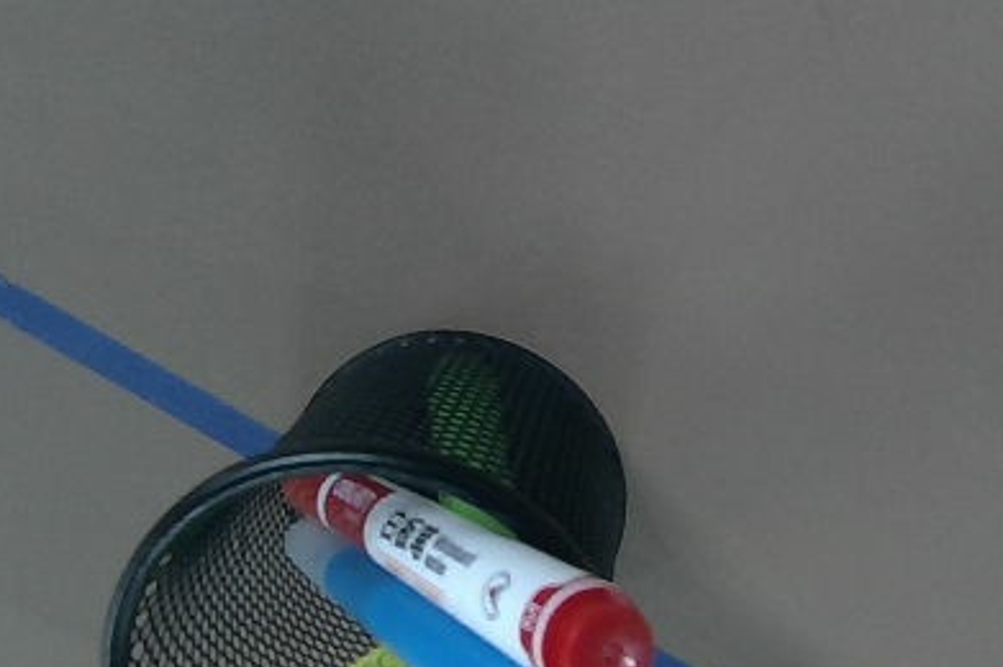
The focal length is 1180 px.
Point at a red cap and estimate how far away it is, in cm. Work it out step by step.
Position in the image: (596, 650)
Edge pixels: (536, 620), (653, 659)
Size in pixels = √((653 − 536)² + (659 − 620)²) = 123 px
True size ≈ 1.6 cm
Depth = focal length × true size / size in pixels = 1180 × 1.6 / 123 = 15.3 cm
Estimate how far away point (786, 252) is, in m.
0.261
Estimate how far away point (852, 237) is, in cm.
25.8
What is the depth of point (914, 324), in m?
0.261
